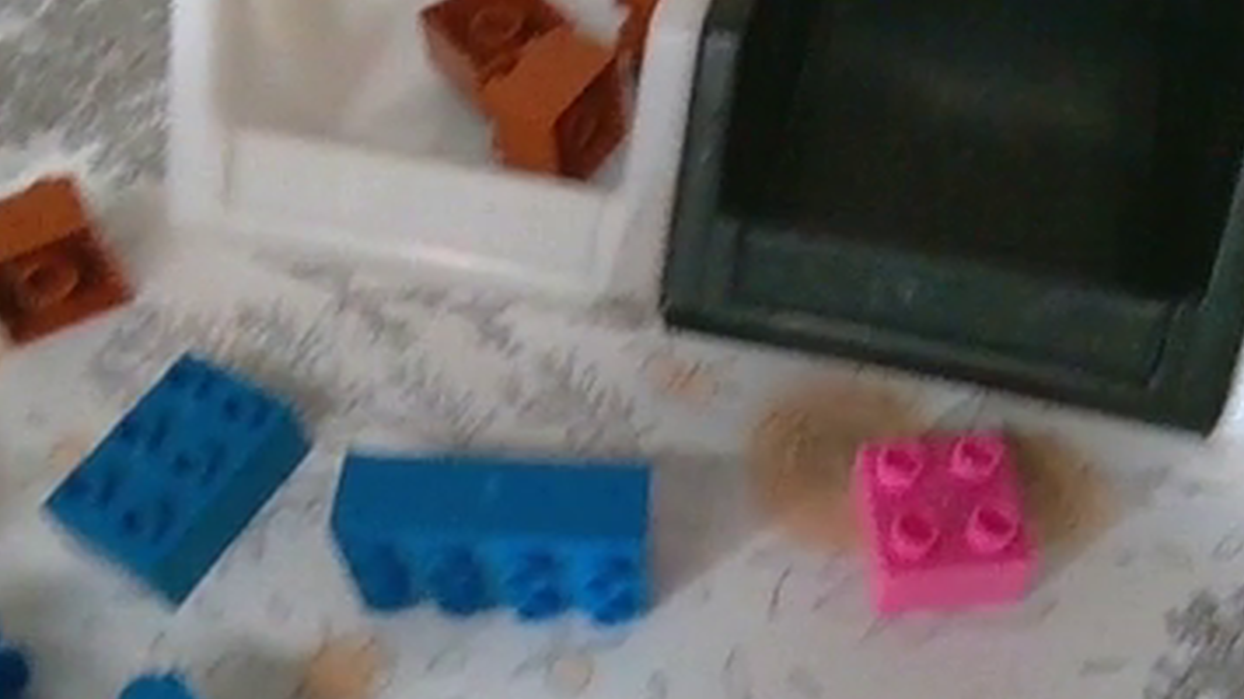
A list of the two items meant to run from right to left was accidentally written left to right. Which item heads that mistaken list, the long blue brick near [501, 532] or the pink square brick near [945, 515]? the long blue brick
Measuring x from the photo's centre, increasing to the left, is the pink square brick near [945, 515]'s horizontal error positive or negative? negative
